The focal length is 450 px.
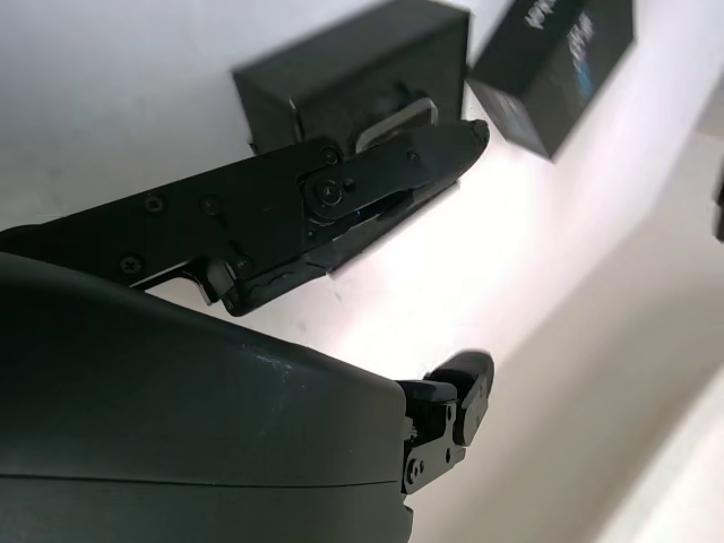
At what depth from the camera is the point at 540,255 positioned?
523 millimetres

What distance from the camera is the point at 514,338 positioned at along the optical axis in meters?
0.651

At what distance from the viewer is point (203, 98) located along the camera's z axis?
15.3cm

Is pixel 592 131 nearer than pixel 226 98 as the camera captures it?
No

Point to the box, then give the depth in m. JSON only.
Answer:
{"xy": [352, 74], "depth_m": 0.141}

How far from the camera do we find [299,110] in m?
0.134

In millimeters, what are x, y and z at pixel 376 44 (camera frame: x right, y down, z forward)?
(2, -78, 151)

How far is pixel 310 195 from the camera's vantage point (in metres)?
0.090

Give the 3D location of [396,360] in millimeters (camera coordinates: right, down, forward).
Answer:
(22, 77, 393)

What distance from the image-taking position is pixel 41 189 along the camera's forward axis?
13.5 cm

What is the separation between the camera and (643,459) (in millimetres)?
774

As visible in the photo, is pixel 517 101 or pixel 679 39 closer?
pixel 517 101

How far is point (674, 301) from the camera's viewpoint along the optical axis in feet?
3.328

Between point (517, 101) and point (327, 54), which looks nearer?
point (327, 54)

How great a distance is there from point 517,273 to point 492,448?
1.708ft

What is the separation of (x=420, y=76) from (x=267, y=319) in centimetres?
14.5

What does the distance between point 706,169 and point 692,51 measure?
0.846 m

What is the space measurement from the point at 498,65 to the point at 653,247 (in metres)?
1.079
